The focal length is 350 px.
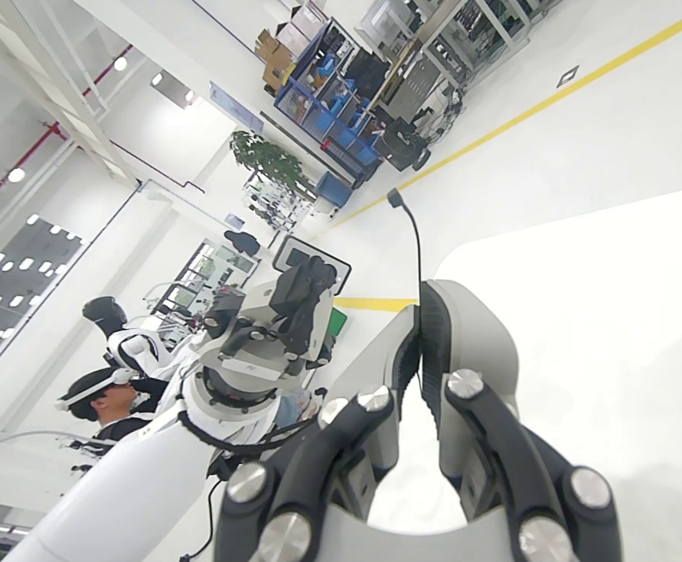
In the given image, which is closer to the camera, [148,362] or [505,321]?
[505,321]

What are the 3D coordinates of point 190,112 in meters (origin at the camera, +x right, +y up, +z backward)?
(-2.348, 2.791, -6.642)

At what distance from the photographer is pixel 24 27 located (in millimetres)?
4481

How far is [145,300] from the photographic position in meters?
6.230

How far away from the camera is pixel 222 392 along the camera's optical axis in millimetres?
308

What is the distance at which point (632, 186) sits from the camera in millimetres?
1115

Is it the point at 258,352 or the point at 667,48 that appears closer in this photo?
the point at 258,352

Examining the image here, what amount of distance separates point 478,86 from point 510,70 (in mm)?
581

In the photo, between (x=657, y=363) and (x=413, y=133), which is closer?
(x=657, y=363)

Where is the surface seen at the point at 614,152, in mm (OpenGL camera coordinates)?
(1189, 566, -1288)

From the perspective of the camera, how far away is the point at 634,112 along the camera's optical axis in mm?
1312

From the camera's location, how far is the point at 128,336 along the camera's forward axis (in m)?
2.625

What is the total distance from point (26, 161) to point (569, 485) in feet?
26.022

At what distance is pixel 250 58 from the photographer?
4619mm

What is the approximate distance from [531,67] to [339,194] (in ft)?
10.727

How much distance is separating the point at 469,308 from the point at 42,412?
7.480 meters

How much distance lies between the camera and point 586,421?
8.95 inches

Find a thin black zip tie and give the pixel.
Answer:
(419, 238)
